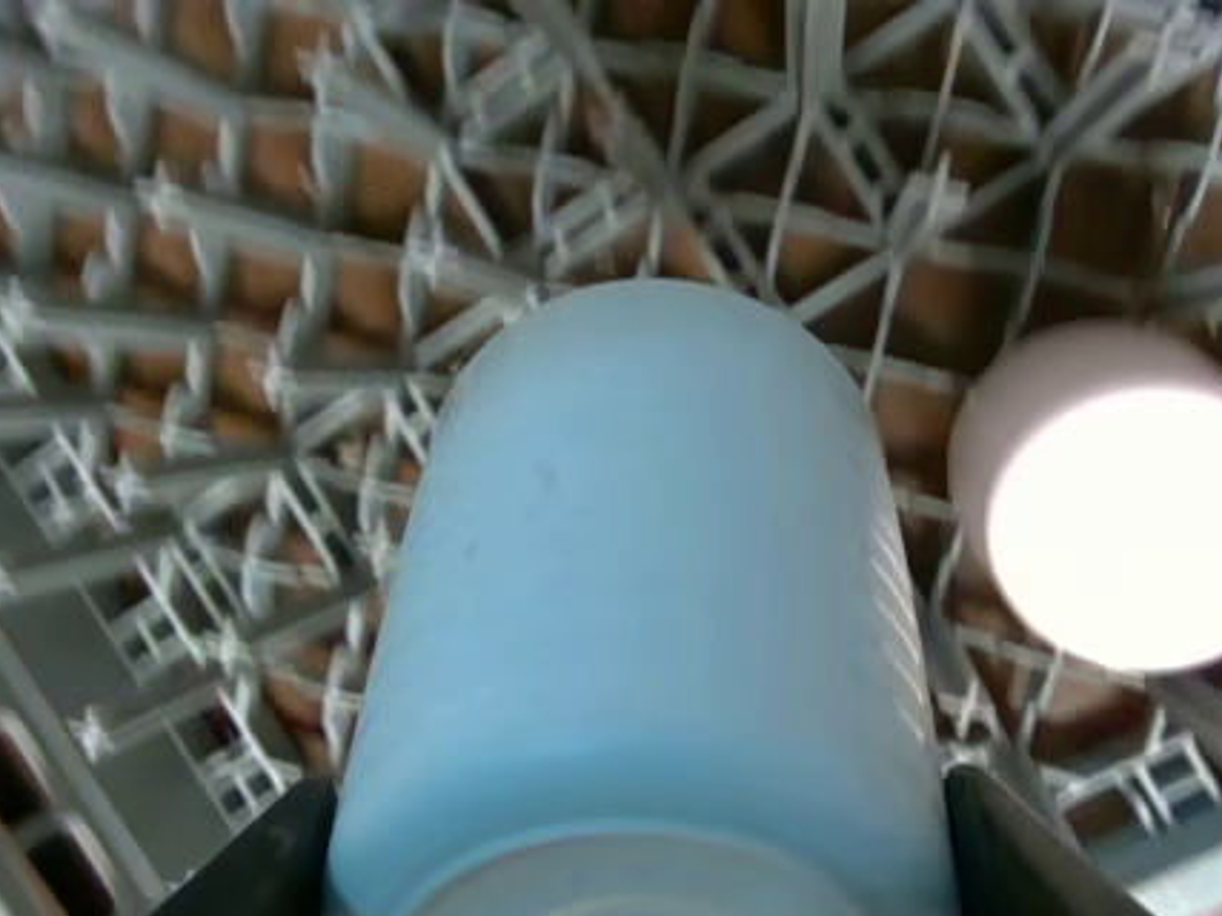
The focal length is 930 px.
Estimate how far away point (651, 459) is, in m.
0.101
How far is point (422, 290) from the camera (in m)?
0.308
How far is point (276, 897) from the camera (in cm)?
7.6
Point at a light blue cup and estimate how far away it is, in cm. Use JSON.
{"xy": [642, 857], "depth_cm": 7.7}
